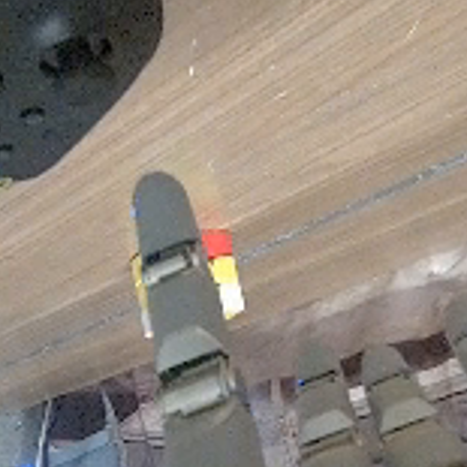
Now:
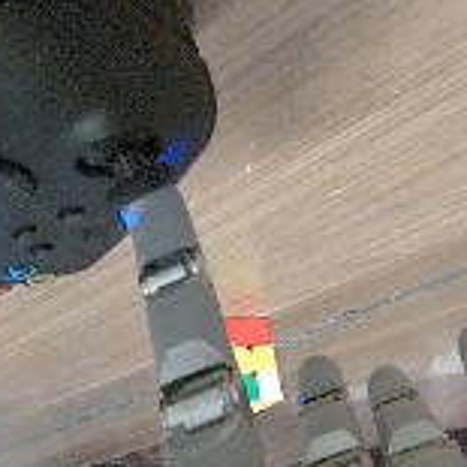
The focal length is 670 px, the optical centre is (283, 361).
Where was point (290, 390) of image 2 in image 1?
[255, 307]
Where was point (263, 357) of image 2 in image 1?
[224, 268]
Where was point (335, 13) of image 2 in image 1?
out of view
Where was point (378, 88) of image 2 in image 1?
out of view
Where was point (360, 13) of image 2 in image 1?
out of view
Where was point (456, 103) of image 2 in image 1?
out of view
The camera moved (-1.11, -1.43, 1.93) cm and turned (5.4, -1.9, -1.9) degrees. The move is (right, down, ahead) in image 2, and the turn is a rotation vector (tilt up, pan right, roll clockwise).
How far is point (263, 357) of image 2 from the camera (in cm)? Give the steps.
Same point in image 1: (224, 268)
Lens distortion: small, but non-square pixels can throw off triangulation
Depth ≈ 46.4 cm
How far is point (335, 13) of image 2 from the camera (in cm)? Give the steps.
Same point in image 1: out of view, so can't triangulate
Depth ≈ 19.2 cm
